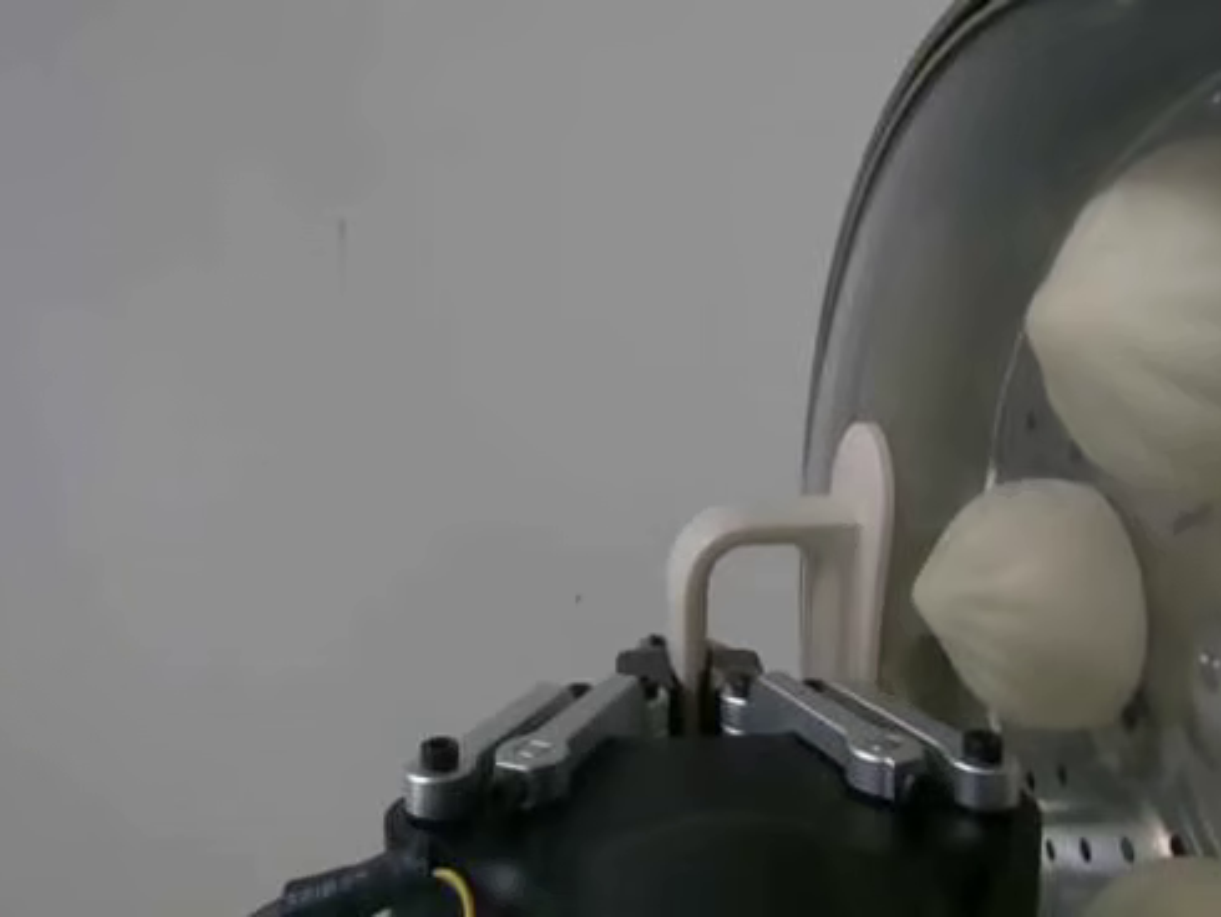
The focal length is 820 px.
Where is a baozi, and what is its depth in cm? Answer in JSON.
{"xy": [1025, 591], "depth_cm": 22.6}
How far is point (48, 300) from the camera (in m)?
0.494
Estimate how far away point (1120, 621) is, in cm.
24.9
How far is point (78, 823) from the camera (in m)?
0.543
